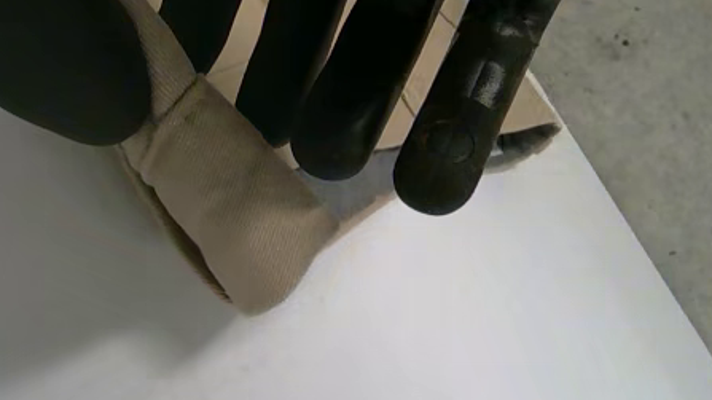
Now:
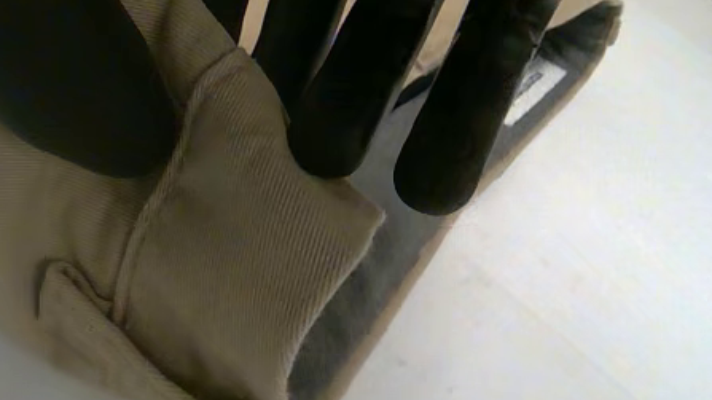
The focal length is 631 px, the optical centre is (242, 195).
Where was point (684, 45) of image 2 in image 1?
[590, 269]
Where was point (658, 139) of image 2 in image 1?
[536, 379]
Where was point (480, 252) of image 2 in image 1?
out of view
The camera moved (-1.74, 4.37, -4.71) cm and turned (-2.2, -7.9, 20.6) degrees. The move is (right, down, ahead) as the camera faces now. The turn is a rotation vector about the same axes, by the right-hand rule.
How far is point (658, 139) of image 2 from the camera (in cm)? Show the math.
Same point in image 1: (536, 379)
Lens distortion: small
With the camera's turn undone = (536, 379) rotated by (2.2, 7.9, -20.6) degrees = (693, 228)
Disparity in y = 228 − 139 = 89 px
Pixels from centre = 228 − 195 = 33 px
Depth = (focal length × move down − pixels from centre × move ahead) / disparity = (631 × 4.37 − 33 × (-4.71)) / 89 = (2757.47 − (-155.43)) / 89 = 2912.9 / 89 = 32.7 cm
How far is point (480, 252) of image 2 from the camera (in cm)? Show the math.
Same point in image 1: out of view, so can't triangulate
Estimated depth ≈ 21.2 cm
